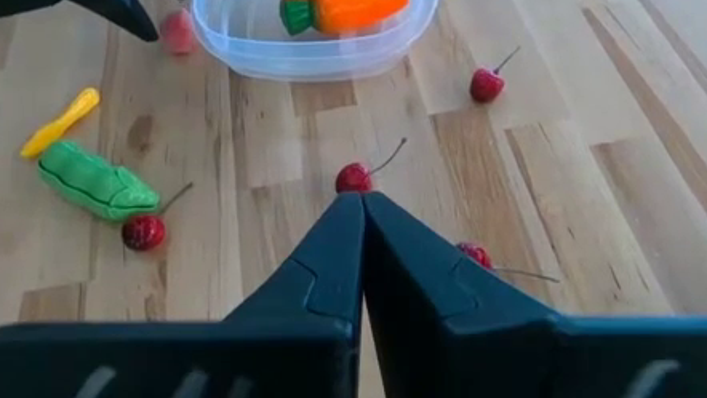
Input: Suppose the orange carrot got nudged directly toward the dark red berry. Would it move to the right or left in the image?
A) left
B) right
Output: A
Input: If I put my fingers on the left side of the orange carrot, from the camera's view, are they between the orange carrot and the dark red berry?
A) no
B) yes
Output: B
